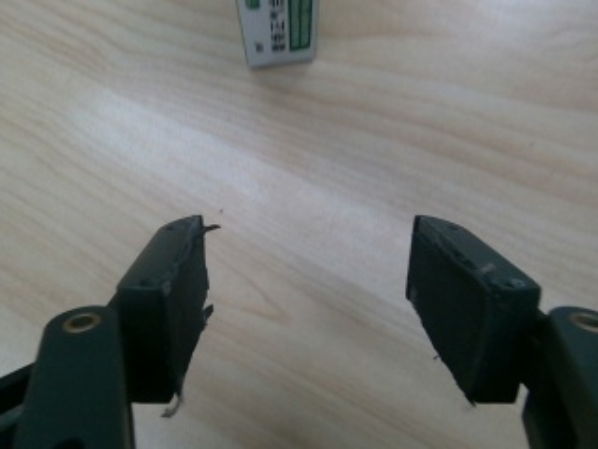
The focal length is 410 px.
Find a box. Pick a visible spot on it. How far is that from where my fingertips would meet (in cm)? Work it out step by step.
Where the fingertips would meet: at (307, 247), depth ≈ 11.2 cm
Box: at (277, 32), depth ≈ 14.8 cm
Forward = object depth - fingertip depth = 14.8 - 11.2 = 3.6 cm
Right of the fingertips ≈ -0.8 cm
Down from the fingertips ≈ -7.6 cm
Distance = √(forward² + right² + down²) = √(3.6² + (-0.8)² + (-7.6)²) = 8.4 cm
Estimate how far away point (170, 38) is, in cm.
17.1
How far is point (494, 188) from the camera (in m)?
0.150
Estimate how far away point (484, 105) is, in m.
0.159
